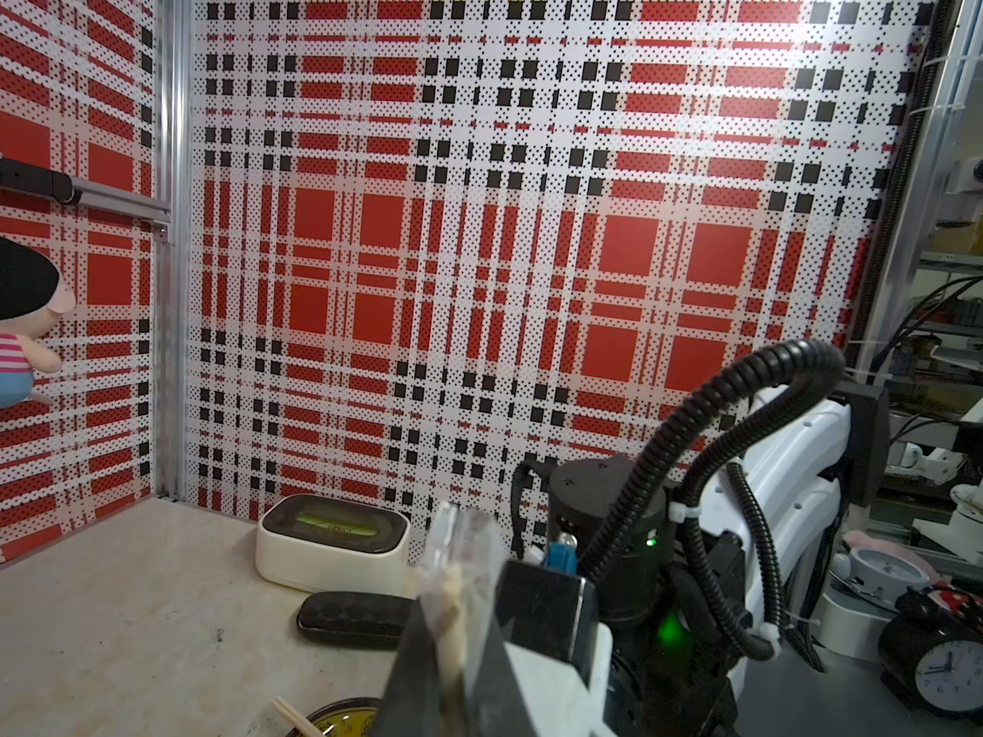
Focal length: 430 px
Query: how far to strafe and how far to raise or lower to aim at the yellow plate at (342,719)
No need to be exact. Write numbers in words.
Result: Ten centimetres to the left, thirty-five centimetres down
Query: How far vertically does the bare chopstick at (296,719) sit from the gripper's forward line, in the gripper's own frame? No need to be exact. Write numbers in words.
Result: Thirty-three centimetres down
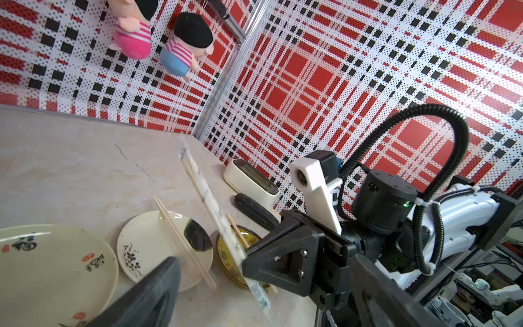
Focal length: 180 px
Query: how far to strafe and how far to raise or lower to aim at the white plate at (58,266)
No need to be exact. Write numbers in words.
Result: Twenty-four centimetres to the left, eleven centimetres down
